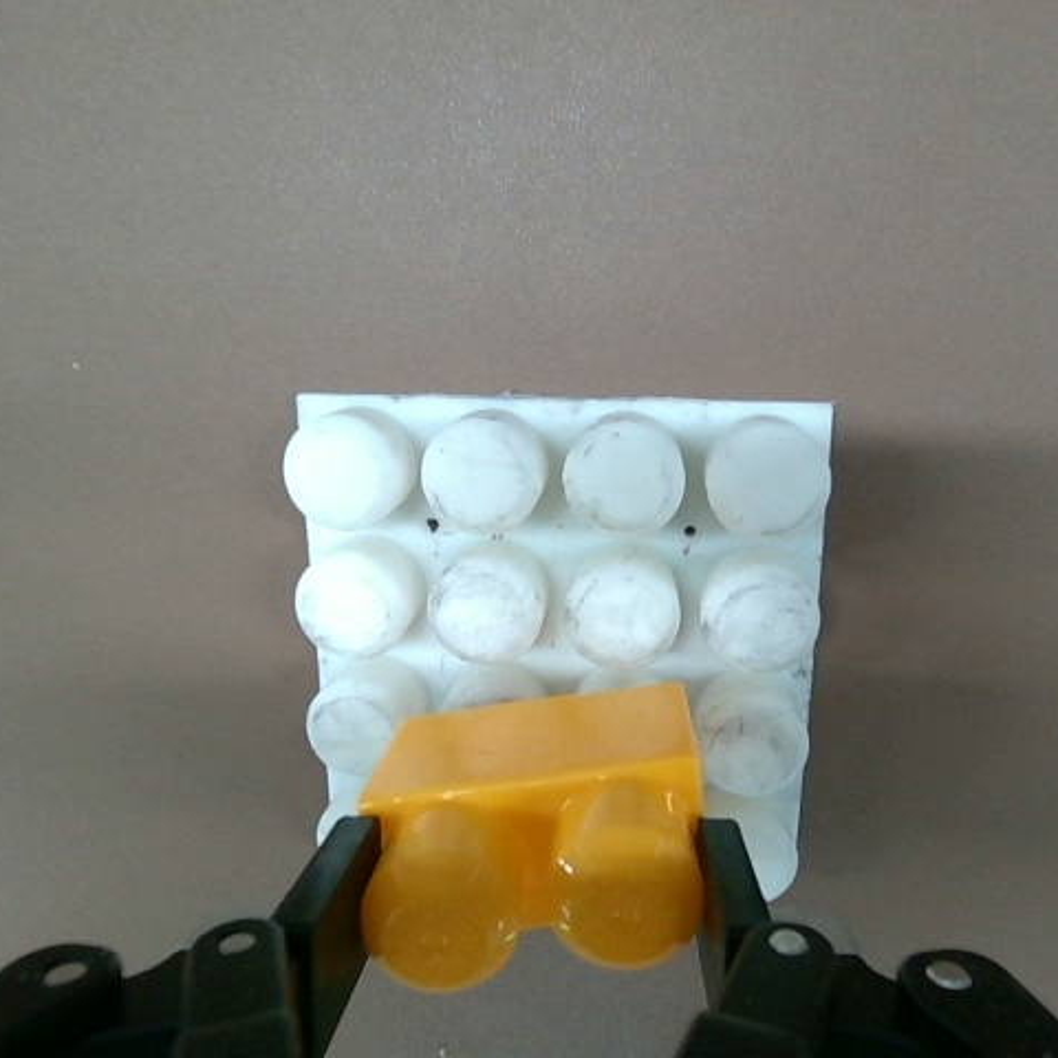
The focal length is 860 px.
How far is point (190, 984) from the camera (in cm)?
10.5
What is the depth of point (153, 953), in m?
0.258
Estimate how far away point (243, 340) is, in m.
0.209
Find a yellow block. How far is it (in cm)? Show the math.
Position in the image: (534, 849)
Edges: (380, 859), (699, 818)
Size in pixels = √((699 − 380)² + (859 − 818)²) = 322 px
Physical size ≈ 5.7 cm
Distance = focal length × physical size / size in pixels = 860 × 5.7 / 322 = 15.2 cm
